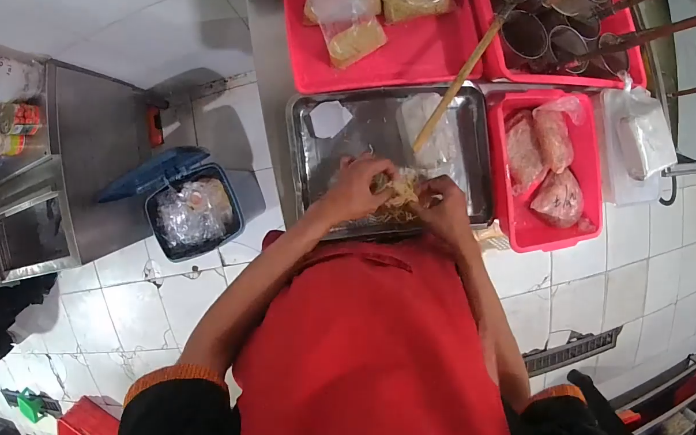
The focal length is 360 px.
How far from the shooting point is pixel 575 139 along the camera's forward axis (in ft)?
2.048

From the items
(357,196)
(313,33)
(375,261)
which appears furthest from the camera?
(313,33)

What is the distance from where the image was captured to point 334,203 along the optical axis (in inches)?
21.47

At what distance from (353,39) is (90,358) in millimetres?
2249

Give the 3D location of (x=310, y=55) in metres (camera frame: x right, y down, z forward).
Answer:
(-0.073, -0.319, 0.642)

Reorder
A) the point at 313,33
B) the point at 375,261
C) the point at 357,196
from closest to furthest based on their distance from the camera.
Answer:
1. the point at 375,261
2. the point at 357,196
3. the point at 313,33

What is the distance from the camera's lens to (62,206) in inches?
29.09

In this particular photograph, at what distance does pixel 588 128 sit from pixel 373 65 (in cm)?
45.3

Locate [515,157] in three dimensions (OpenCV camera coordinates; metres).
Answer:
(0.328, -0.122, 0.639)

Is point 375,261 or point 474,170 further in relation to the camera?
point 474,170

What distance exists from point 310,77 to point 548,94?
1.518ft

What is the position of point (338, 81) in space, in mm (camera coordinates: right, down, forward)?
(-19, -270, 668)

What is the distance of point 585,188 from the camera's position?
621 millimetres

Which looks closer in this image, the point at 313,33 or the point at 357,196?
the point at 357,196

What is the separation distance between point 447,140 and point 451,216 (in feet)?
0.400

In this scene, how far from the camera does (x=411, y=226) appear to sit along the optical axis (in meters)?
0.703

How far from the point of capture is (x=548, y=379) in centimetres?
170.5

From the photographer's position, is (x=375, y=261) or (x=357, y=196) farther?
(x=357, y=196)

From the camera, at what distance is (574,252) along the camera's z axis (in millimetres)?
1576

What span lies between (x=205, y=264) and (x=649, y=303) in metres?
2.677

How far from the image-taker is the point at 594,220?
24.04 inches

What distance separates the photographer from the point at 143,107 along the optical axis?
1240 mm

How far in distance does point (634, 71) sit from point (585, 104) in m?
0.176
